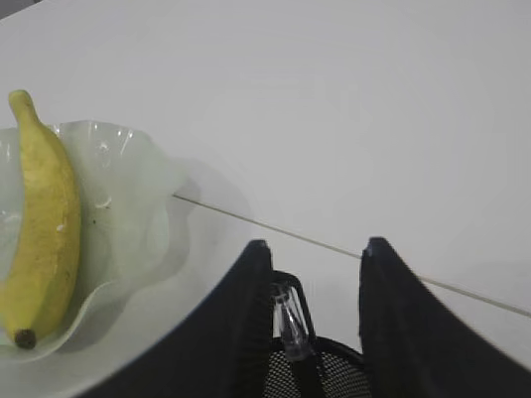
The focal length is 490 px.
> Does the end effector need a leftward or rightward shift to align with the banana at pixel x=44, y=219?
left
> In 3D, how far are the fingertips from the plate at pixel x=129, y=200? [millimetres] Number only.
312
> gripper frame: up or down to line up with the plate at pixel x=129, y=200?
down
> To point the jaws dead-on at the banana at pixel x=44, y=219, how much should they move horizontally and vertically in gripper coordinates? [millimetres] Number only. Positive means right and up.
(-191, -118)
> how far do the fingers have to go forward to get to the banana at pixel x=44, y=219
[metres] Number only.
0.21
